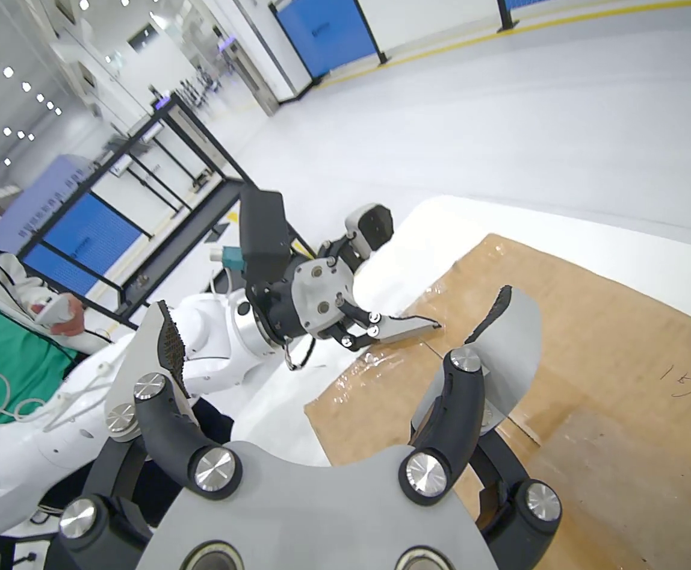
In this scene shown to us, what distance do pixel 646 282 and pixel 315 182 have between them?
94.57 inches

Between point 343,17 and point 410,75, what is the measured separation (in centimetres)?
101.6

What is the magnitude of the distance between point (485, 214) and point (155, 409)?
0.527 meters

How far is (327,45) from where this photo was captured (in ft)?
10.512

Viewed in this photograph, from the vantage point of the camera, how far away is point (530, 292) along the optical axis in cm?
22.6

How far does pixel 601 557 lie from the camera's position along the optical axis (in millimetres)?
137

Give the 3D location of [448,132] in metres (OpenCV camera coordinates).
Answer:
(0.655, -0.974, 1.842)

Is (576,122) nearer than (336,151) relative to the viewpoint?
Yes

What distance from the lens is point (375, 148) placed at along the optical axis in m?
2.232

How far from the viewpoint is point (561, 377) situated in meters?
0.188

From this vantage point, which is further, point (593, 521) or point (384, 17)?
point (384, 17)

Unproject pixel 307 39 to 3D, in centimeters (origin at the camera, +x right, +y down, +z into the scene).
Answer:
(-46.5, -293.5, 328.2)

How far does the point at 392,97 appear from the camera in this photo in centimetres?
257.0

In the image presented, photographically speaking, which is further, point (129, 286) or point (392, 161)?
point (392, 161)

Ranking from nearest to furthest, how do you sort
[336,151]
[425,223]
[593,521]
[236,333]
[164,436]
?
[164,436] < [593,521] < [236,333] < [425,223] < [336,151]

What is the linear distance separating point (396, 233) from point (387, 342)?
367 mm

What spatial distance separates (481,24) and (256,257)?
3085 mm

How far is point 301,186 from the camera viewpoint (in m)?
2.559

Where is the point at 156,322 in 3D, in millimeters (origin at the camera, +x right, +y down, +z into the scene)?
(-61, 12, 90)

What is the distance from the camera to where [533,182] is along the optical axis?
4.291ft

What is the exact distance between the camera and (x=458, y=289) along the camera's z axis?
10.19 inches

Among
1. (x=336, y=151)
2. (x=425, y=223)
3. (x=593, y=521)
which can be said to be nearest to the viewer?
(x=593, y=521)

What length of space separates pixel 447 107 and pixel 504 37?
0.894m
